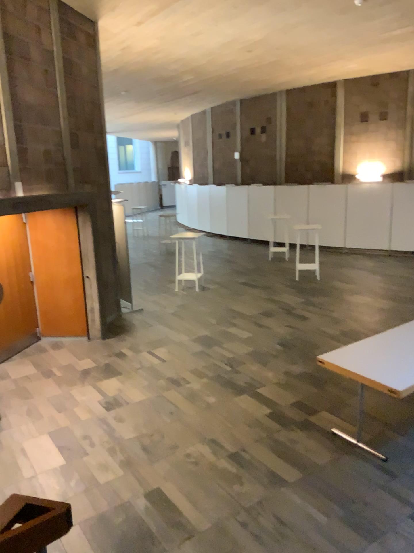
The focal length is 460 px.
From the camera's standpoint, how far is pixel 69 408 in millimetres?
4879

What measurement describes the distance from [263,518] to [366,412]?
1812 millimetres

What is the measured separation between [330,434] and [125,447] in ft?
6.23

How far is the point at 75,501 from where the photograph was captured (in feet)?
11.5

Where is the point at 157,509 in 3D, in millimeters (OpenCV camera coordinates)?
(-362, 1778, 3393)

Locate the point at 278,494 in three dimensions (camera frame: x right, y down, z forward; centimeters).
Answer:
(55, 172, 351)

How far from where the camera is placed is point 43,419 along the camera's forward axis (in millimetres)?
4695

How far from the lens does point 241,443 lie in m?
4.18

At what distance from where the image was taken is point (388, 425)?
4.35m

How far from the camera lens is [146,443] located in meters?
4.24

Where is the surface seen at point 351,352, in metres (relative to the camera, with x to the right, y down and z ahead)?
(1.38, 0.77, 4.32)

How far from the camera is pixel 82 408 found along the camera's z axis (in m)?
4.86

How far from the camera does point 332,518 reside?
325cm

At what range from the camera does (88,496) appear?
3.56 meters
